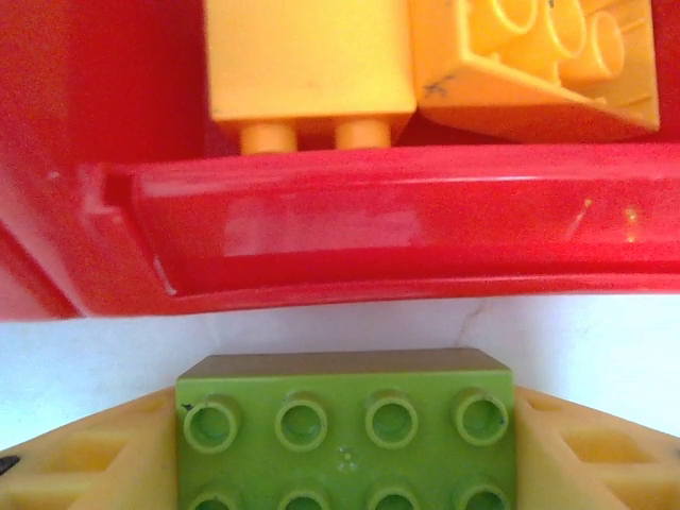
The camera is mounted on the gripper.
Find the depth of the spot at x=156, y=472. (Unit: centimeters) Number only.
5.9

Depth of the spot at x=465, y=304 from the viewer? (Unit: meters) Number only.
0.098

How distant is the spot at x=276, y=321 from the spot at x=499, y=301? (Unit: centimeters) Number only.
5.2

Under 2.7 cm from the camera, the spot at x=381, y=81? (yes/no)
No.

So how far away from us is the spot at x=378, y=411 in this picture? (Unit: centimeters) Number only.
7.4

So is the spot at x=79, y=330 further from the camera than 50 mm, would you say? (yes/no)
Yes.

